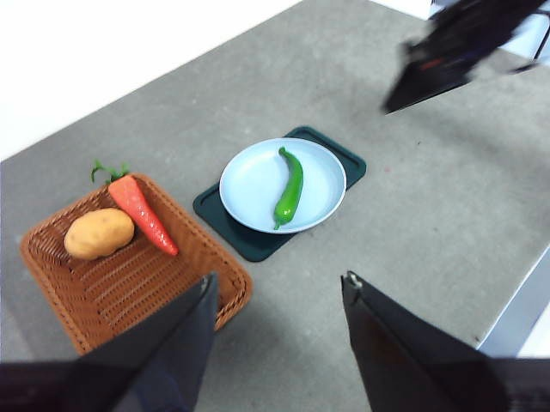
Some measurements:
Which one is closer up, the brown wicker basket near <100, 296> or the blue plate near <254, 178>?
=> The brown wicker basket is nearer.
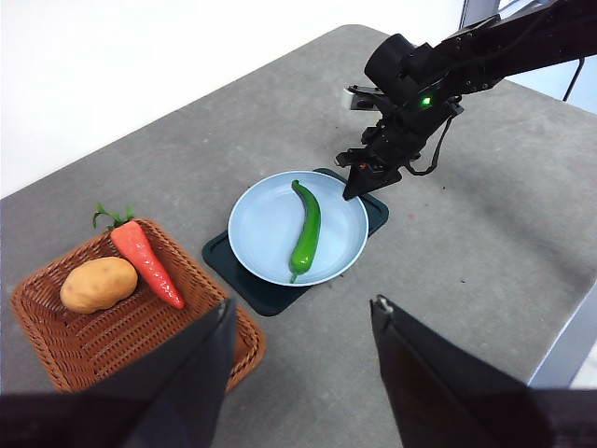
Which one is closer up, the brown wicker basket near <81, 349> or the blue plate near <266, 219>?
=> The brown wicker basket is nearer.
